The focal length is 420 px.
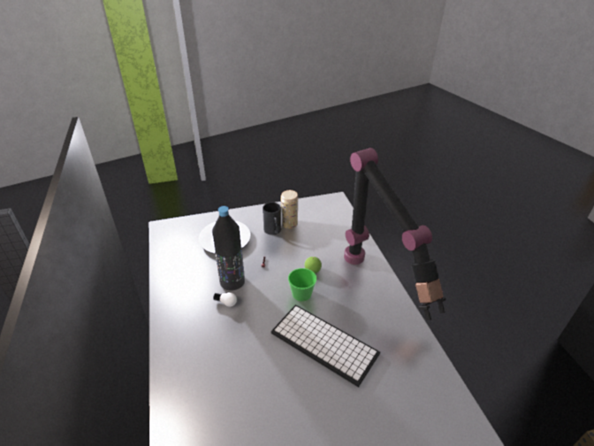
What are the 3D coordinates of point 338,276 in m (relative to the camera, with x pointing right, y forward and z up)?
(0.145, 1.471, -0.187)

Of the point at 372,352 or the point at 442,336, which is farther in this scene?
the point at 442,336

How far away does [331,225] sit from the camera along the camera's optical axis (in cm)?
169.1

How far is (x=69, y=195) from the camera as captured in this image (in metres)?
1.15

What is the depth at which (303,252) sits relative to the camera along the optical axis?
5.131 ft

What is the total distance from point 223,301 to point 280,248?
0.34 m

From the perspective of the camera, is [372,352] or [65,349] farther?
[372,352]

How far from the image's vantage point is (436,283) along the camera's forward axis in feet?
3.98

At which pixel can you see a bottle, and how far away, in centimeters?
(228, 250), 130.0 centimeters

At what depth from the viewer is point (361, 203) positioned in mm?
1369

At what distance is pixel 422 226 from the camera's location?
4.020 ft

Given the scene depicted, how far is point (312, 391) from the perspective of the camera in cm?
113.7

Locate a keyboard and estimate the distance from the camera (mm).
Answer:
(326,344), 1234 mm

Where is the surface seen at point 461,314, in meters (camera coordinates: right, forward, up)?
(0.923, 2.393, -0.514)

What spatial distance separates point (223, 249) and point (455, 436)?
2.629 feet

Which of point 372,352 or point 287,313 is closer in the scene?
point 372,352

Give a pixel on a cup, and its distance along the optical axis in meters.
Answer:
[302,281], 1.417 meters

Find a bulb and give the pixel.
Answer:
(225, 298)

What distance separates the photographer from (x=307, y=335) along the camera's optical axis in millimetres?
1256

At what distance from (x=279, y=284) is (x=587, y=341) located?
1.64m

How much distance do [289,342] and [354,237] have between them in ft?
1.38
